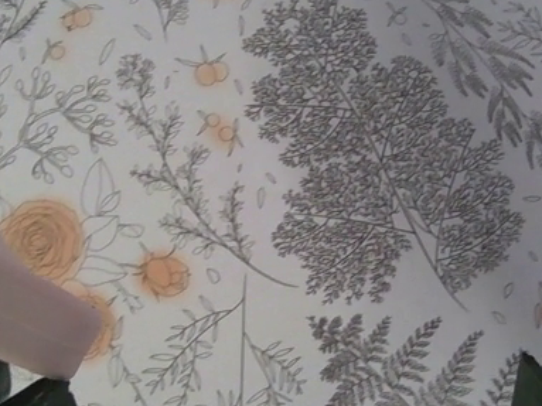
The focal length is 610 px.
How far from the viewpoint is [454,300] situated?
0.252 m

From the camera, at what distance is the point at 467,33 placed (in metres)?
0.278

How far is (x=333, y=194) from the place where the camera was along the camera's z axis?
0.264 meters

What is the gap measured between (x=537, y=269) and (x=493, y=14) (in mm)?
120

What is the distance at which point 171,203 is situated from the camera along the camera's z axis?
0.266m

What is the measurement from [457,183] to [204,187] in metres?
0.111

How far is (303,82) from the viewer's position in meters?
0.276

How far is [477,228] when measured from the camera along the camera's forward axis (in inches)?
10.17

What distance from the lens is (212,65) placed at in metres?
0.279

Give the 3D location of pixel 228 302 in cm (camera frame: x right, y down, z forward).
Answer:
(-1.7, 4.1, 25.6)

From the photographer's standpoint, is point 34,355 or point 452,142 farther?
point 452,142

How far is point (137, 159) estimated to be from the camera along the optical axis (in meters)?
0.271

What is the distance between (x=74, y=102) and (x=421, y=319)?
0.180m

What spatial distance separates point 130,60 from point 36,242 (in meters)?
0.092

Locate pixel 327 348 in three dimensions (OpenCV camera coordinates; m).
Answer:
(0.023, 0.060, 0.250)

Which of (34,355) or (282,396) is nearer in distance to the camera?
(34,355)

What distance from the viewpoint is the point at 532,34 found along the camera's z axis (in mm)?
277

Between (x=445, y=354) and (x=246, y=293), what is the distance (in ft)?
0.281

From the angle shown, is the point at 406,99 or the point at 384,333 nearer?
the point at 384,333

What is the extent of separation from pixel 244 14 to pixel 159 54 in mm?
44

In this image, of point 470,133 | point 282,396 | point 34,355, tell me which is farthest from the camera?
point 470,133

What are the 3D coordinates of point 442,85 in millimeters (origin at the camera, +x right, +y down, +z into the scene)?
(78, -54, 273)

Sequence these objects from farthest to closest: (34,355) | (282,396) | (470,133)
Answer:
(470,133), (282,396), (34,355)
